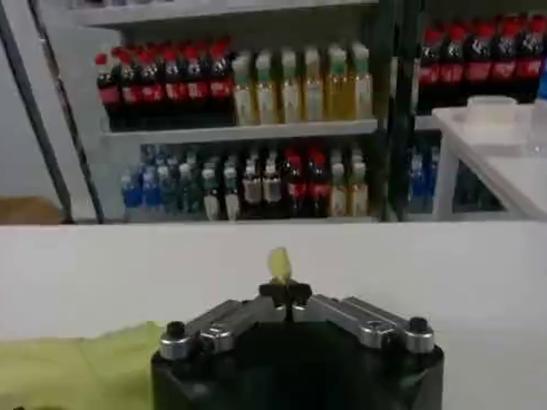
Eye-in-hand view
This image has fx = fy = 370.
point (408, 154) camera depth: 105.7 cm
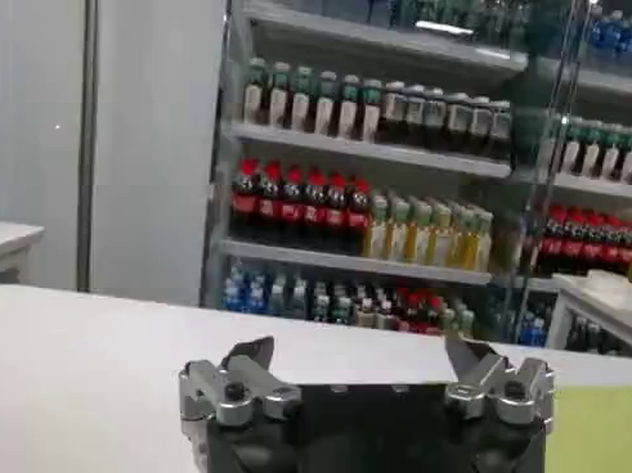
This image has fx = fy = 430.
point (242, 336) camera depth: 56.8 cm
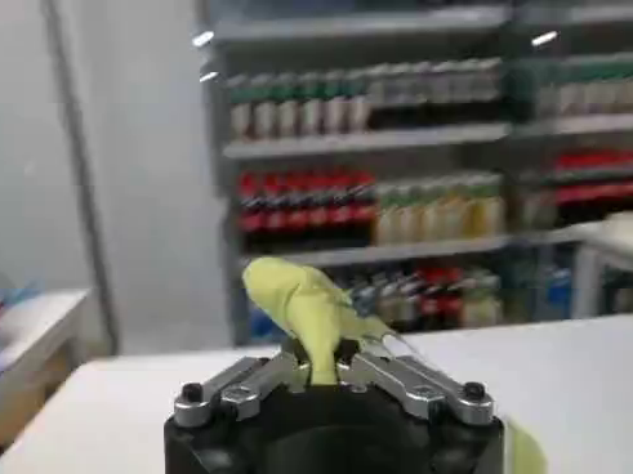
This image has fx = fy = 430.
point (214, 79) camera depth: 121.0 cm
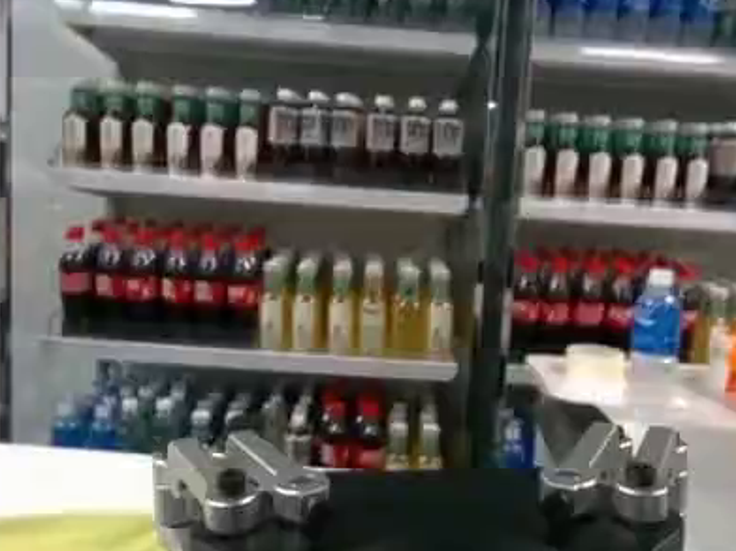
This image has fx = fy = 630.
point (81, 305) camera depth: 137.9 cm
